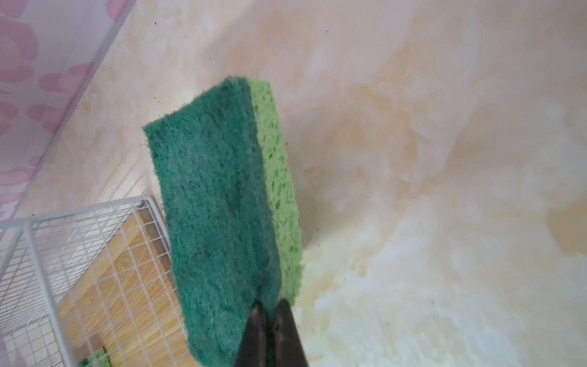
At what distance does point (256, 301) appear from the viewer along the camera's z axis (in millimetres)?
94

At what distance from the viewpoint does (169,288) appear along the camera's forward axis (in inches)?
7.45

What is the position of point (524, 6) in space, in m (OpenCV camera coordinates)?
(0.084, -0.061, 0.099)

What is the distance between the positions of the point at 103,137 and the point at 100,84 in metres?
0.048

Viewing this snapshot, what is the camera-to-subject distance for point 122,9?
21.8 cm

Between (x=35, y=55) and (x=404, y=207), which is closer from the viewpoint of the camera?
(x=404, y=207)

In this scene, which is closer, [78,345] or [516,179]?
[516,179]

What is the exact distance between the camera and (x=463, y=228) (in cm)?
11.6

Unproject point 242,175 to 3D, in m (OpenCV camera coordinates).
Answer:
(-0.019, -0.003, 0.092)

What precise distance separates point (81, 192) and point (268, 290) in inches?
11.34

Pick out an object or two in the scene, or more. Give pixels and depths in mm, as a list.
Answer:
- green sponge (222, 219): 100 mm

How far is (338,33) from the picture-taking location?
0.414 ft

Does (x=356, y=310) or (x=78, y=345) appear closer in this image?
(x=356, y=310)

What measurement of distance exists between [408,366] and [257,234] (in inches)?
4.11

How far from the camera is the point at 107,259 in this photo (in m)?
0.225

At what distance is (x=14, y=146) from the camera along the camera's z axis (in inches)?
11.52

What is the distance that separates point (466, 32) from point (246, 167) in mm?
102

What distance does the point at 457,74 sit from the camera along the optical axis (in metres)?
0.110
